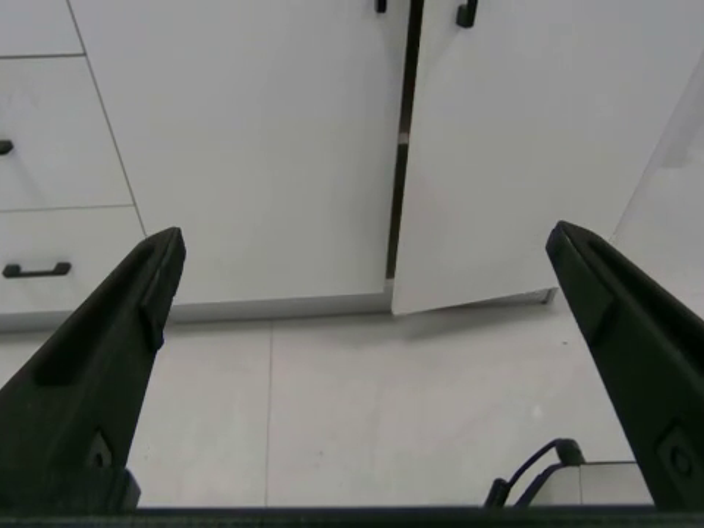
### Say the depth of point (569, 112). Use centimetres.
Somewhere near 68 centimeters.

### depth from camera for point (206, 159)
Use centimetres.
It's 67 centimeters away.

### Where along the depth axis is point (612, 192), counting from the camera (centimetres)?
About 78 centimeters from the camera.

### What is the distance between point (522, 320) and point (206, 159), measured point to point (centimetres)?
I'd say 67 centimeters.

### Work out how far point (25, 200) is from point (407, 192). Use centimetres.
Straight line: 56 centimeters.

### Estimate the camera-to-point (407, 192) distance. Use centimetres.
Somewhere near 73 centimeters.

